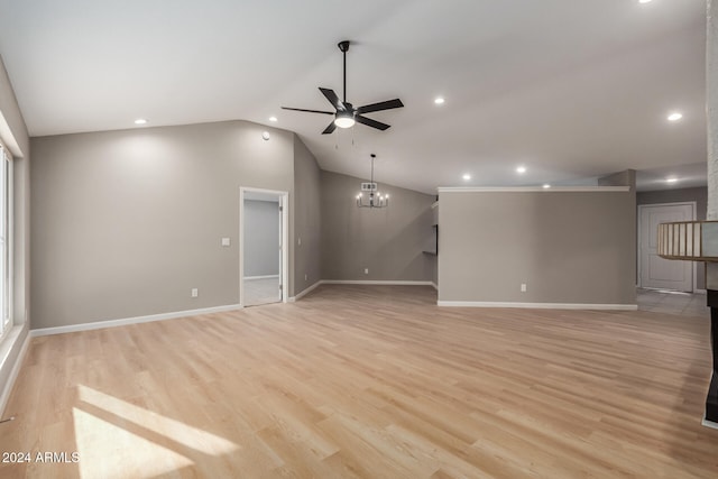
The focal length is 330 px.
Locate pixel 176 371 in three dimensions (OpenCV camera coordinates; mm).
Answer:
(-1627, 1181, 2924)

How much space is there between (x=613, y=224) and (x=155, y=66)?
23.1 ft

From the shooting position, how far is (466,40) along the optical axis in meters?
3.05

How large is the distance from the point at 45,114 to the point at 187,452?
13.0ft

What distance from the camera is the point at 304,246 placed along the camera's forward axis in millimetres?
7234

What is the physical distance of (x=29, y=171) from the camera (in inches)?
156

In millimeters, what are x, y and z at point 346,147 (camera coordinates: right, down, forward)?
(-270, -1925, 6855)

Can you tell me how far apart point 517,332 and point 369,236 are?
5.48 meters

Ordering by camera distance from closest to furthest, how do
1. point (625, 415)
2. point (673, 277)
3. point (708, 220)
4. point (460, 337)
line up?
point (708, 220) → point (625, 415) → point (460, 337) → point (673, 277)

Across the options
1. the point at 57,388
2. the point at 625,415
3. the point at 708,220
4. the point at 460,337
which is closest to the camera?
the point at 708,220

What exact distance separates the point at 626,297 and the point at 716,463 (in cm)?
488

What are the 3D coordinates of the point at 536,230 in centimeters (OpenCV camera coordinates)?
(316, -16, 583)

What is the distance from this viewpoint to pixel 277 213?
10.6 meters

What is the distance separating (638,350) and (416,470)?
3280 millimetres

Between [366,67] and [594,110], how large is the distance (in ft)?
9.72

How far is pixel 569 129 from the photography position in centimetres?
469

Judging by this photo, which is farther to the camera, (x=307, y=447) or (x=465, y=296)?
(x=465, y=296)

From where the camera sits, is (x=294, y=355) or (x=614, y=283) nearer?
(x=294, y=355)

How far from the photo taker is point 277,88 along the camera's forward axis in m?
4.17

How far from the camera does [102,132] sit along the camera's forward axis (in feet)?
14.7

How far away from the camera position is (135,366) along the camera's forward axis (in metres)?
3.06

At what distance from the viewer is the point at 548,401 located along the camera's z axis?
2375 millimetres

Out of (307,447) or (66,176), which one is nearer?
(307,447)
